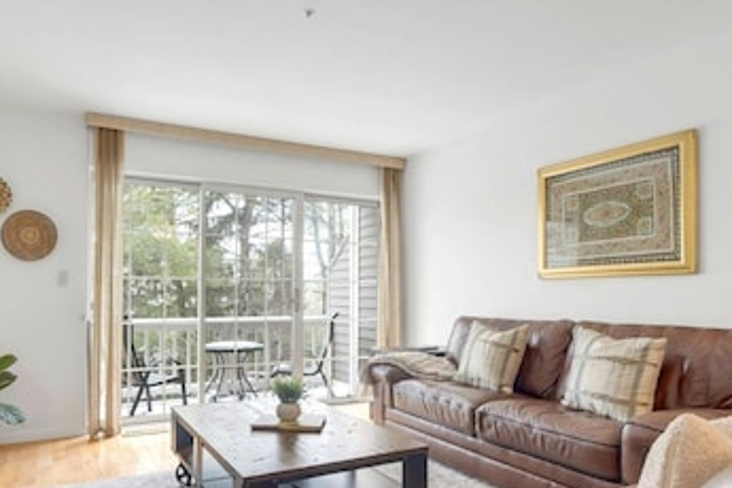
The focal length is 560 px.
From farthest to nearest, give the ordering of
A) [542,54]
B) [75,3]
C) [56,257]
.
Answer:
1. [56,257]
2. [542,54]
3. [75,3]

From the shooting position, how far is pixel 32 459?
10.8 ft

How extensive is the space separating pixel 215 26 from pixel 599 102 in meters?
2.38

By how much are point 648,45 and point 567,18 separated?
65 cm

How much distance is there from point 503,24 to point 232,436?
2352 mm

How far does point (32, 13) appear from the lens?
2631 millimetres

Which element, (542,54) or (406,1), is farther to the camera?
(542,54)

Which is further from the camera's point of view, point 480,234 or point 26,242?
point 480,234

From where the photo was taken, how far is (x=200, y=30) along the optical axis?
9.24 feet

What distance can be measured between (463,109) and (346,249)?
190 cm

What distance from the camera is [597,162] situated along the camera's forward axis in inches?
142

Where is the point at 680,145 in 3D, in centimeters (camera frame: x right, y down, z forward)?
(171, -53, 322)

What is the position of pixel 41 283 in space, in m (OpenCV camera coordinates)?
(-2.31, 0.29, 3.83)

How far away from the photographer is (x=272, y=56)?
313 cm

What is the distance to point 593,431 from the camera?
249 centimetres

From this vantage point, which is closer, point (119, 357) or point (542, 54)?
point (542, 54)

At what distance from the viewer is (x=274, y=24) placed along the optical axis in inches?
109

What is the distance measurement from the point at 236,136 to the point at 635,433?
348cm

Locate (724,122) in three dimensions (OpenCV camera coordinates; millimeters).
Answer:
(1849, -617, 3065)

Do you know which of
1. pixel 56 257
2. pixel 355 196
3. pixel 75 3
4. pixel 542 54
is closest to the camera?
pixel 75 3

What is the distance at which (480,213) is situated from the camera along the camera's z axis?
4.55 m

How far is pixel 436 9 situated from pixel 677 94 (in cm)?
153

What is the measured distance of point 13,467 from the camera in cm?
314
